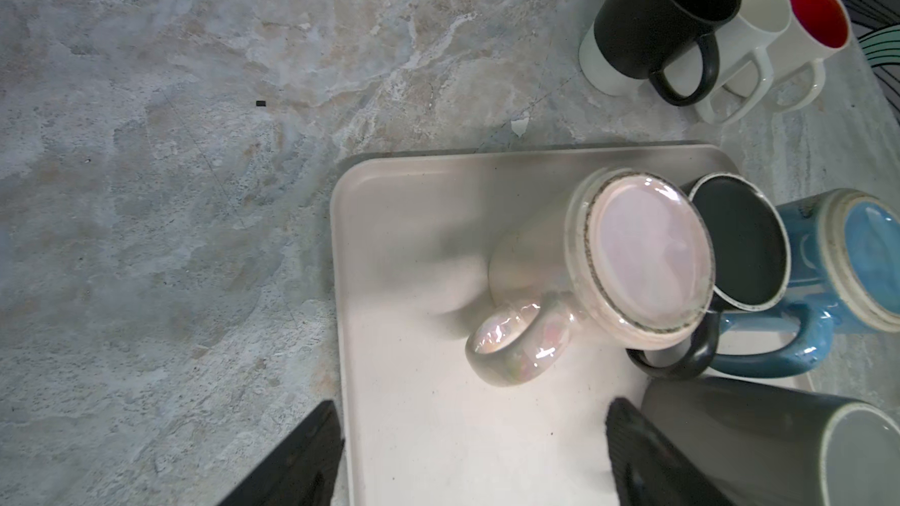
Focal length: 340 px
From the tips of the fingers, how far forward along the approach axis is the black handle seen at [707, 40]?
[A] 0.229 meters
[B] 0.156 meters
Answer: [A]
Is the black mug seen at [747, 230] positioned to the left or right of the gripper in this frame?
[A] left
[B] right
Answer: [B]
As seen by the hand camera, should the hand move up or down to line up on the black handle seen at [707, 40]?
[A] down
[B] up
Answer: [B]
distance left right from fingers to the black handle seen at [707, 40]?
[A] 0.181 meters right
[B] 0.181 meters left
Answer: [A]
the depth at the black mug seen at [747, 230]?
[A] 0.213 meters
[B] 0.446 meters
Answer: [A]
